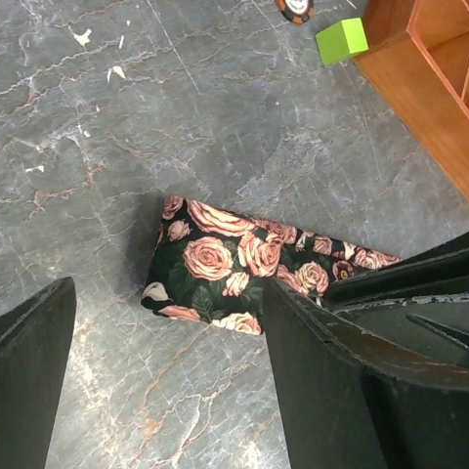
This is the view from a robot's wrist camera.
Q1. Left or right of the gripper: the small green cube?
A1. right

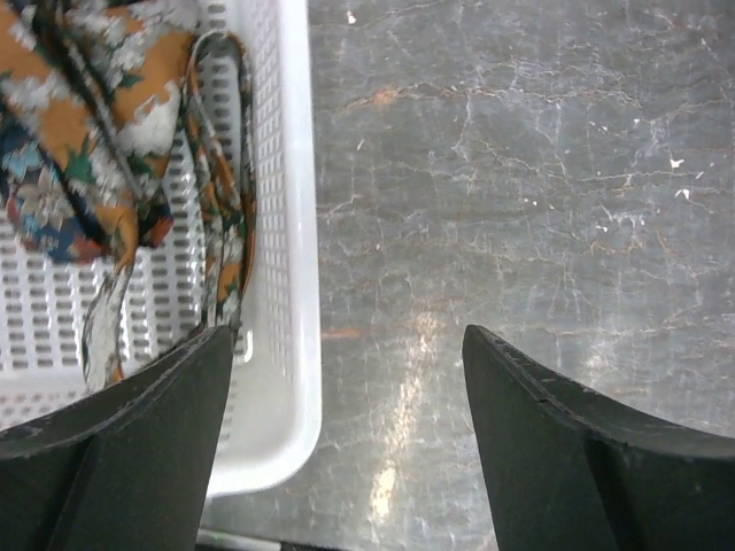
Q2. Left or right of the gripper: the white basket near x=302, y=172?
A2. left

